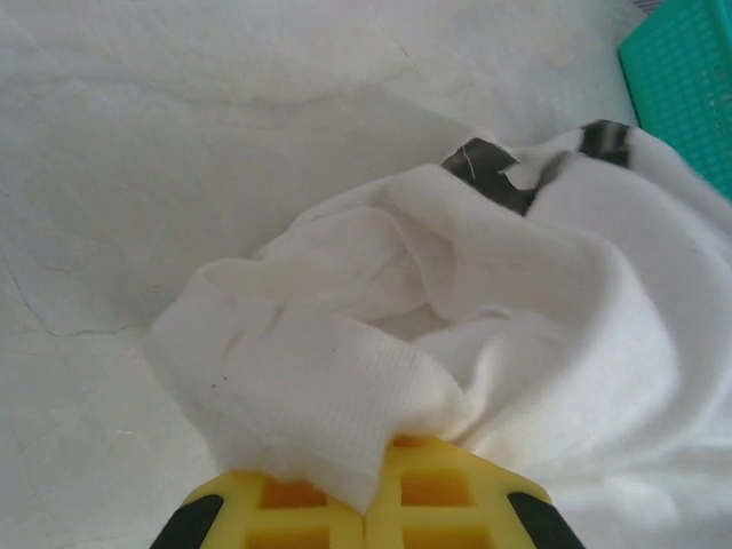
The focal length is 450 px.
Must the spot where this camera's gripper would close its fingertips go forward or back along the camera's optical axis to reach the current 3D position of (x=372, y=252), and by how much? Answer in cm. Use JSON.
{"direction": "forward", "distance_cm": 12.5}

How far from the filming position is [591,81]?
0.474 meters

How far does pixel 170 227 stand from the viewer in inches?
8.39

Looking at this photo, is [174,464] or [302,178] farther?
[302,178]

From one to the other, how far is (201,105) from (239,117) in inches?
0.79

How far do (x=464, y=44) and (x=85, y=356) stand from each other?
35.2 centimetres

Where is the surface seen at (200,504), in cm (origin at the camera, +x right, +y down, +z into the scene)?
(-2.2, 3.2, 6.2)

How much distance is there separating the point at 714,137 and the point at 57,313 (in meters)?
0.561

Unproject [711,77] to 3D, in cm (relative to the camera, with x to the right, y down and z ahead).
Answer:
(34.2, -19.3, 43.1)

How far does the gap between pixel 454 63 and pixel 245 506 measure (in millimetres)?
367

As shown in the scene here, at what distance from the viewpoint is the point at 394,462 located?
2.86 inches

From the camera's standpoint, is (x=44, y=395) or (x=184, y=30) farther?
(x=184, y=30)

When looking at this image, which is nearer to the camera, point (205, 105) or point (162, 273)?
point (162, 273)

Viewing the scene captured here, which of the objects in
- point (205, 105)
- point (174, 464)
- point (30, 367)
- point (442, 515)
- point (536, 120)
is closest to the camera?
point (442, 515)

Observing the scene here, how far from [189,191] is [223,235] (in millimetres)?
27

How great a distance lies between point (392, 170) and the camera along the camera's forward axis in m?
0.296

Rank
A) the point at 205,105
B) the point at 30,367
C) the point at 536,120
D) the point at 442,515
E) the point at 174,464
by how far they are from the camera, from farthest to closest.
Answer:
1. the point at 536,120
2. the point at 205,105
3. the point at 174,464
4. the point at 30,367
5. the point at 442,515

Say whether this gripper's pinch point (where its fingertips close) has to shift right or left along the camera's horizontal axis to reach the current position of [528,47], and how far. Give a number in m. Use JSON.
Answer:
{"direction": "right", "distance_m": 0.159}

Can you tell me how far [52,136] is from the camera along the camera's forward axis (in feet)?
0.634

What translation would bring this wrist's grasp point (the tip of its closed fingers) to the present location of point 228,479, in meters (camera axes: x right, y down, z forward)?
(-0.021, -0.004, -0.025)

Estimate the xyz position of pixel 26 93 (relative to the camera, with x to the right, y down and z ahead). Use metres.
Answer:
(-0.143, -0.079, 0.191)

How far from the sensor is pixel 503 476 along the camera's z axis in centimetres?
6.8

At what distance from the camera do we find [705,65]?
0.435 metres

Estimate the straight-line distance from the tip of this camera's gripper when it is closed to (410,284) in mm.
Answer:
137

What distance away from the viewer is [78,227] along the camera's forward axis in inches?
7.55

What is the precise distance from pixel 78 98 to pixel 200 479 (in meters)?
0.180

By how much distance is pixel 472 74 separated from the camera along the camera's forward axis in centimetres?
36.4
